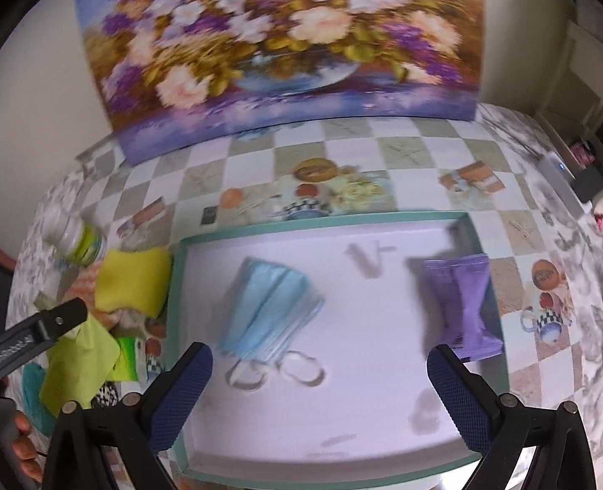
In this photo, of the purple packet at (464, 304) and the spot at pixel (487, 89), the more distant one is the spot at pixel (487, 89).
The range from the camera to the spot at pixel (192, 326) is 23.1 centimeters.
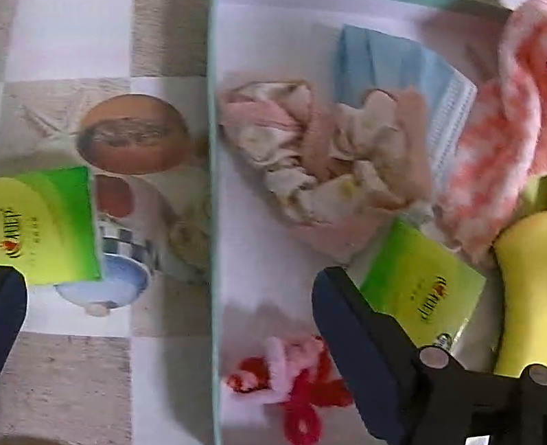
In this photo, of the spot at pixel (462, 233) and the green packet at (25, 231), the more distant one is the spot at pixel (462, 233).
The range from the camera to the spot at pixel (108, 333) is 17.2 centimeters.
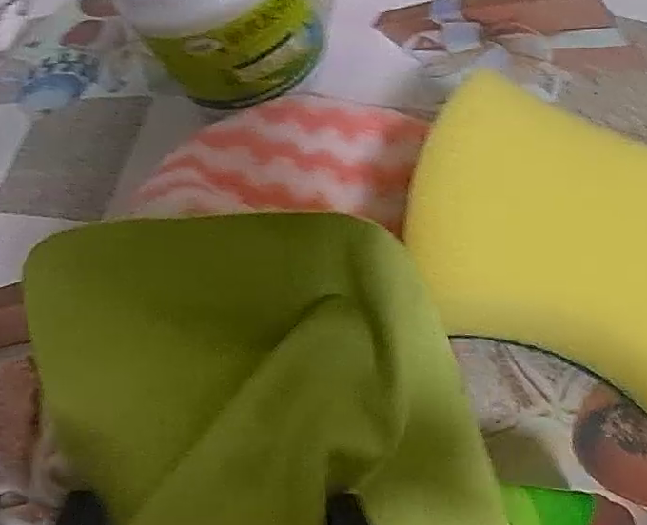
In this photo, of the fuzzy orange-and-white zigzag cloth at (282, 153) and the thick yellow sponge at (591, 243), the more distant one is the fuzzy orange-and-white zigzag cloth.
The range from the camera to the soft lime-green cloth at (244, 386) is 10.8 centimeters.
